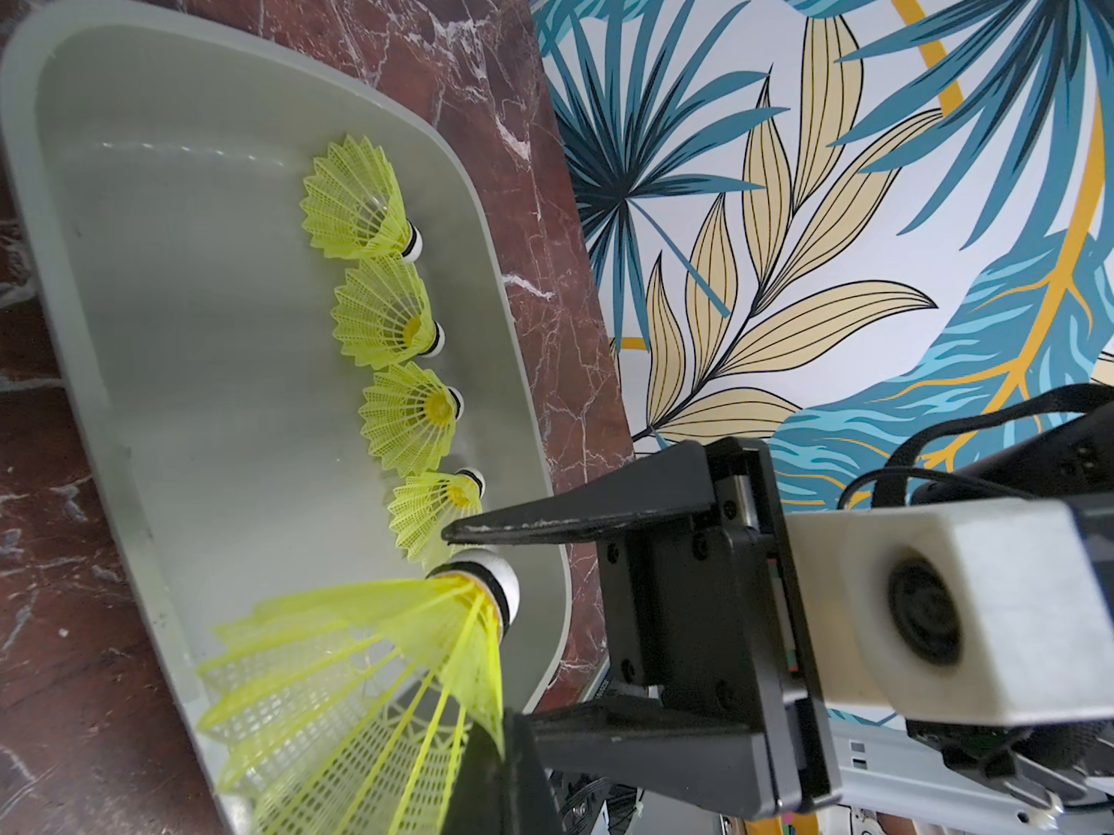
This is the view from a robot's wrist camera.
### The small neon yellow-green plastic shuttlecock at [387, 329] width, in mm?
about 60 mm

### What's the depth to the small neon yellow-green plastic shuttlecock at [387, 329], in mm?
about 317 mm

